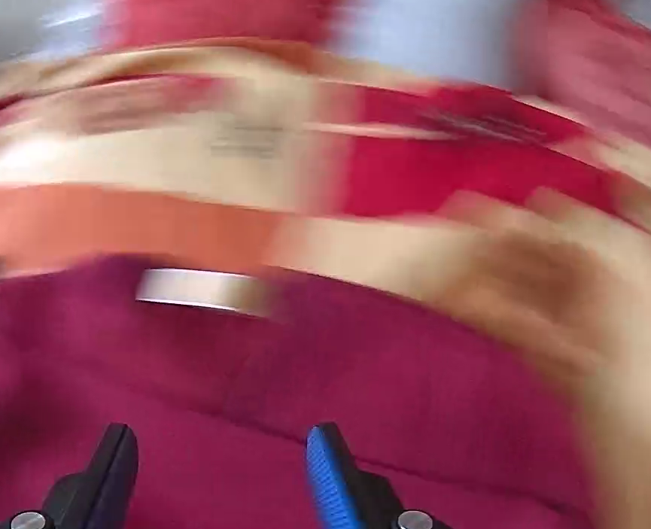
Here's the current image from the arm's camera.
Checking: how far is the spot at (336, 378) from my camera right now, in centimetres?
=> 22.0 centimetres
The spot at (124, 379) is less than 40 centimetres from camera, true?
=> yes
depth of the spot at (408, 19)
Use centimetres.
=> 59.5 centimetres
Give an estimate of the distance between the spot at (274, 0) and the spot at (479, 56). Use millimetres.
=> 304 millimetres
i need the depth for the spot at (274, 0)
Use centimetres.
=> 58.2 centimetres
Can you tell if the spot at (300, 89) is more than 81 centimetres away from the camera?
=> no
